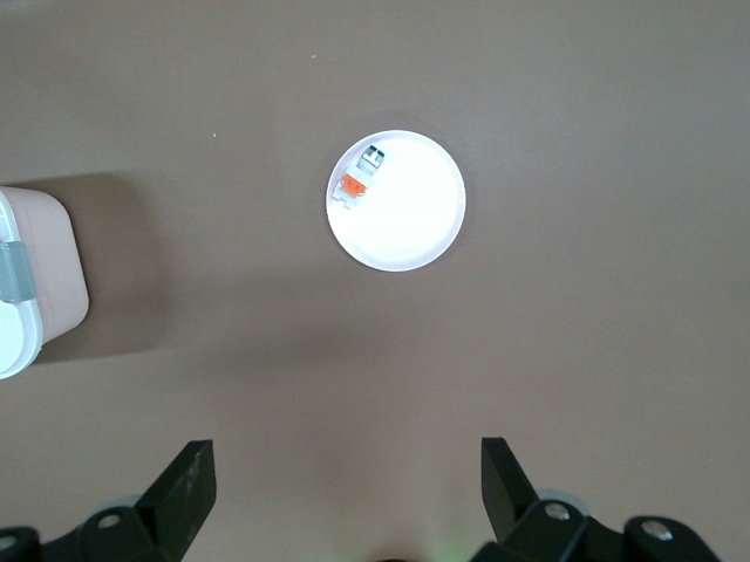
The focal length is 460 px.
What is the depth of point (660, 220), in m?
0.613
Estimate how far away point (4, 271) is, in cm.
47.8
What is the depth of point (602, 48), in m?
0.576
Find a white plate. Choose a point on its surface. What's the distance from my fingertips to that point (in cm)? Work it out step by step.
Where the fingertips would meet: pixel (347, 447), depth ≈ 16.4 cm
White plate: pixel (407, 219), depth ≈ 61.3 cm
Forward = object depth - fingertip depth = 61.3 - 16.4 = 44.9 cm
Right of the fingertips ≈ 5.1 cm
Down from the fingertips ≈ -14.5 cm
Total distance = √(forward² + right² + down²) = √(44.9² + 5.1² + (-14.5)²) = 47.5 cm
